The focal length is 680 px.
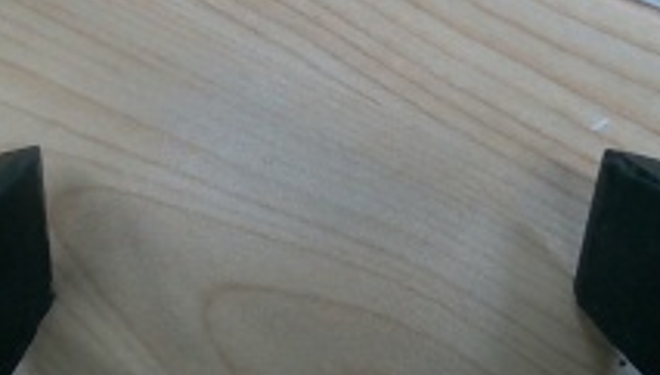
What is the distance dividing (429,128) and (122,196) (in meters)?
0.052

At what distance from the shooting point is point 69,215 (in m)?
0.103

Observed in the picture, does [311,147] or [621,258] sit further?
[311,147]

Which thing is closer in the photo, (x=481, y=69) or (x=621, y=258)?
(x=621, y=258)

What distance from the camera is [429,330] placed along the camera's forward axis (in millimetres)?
102

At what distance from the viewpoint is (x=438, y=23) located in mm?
126

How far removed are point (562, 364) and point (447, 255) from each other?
2.2 cm

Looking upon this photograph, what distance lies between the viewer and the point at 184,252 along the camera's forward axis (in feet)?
0.336

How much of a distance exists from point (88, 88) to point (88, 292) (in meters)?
0.037

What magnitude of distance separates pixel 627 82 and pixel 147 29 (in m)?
0.086

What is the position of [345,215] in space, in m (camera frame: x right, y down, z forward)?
(0.002, 0.004, 0.108)

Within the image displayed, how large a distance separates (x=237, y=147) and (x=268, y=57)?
0.75 inches

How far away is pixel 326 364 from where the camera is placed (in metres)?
0.098

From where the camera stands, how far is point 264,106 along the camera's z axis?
0.115m

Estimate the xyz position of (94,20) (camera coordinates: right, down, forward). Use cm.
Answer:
(-4.4, -3.1, 12.0)

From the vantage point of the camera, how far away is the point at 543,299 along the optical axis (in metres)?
0.106

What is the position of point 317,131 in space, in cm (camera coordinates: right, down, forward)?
(-0.2, -0.9, 11.4)

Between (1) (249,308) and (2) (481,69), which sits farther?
(2) (481,69)

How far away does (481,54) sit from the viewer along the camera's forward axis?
12.4 centimetres

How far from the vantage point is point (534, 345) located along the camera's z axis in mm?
102
